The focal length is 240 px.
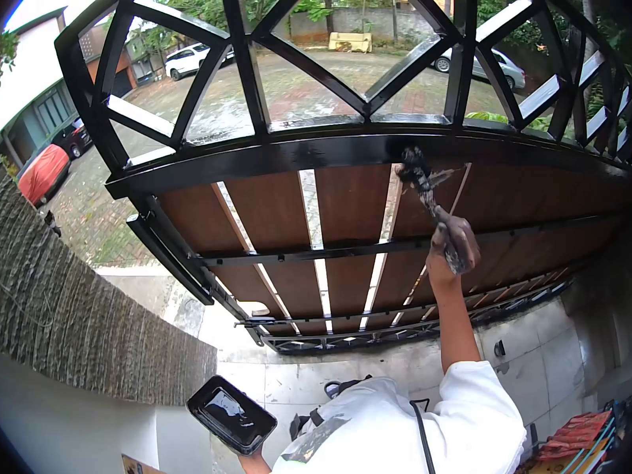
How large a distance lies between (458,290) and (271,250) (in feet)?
1.385

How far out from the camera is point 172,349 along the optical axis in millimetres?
1009

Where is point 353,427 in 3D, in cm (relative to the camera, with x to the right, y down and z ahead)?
(4.9, 25.4, 24.6)

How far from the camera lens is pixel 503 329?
130.7cm

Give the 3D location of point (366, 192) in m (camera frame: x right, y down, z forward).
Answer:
(0.096, -0.084, 0.450)

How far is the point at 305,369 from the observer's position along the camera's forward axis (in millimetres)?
1384

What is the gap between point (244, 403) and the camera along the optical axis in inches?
16.86

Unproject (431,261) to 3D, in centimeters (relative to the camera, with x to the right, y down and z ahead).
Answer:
(15.6, 3.4, 30.2)

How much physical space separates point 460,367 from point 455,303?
11.4cm

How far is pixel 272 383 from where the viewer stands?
132.6cm

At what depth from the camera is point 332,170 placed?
0.413 meters

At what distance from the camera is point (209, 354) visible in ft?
4.567

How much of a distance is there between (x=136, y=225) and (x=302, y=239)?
37.3 centimetres

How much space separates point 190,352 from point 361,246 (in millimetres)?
1207

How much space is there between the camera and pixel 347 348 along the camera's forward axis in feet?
4.732

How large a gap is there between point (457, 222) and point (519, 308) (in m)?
1.930

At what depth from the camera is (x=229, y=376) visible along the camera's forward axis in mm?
1386
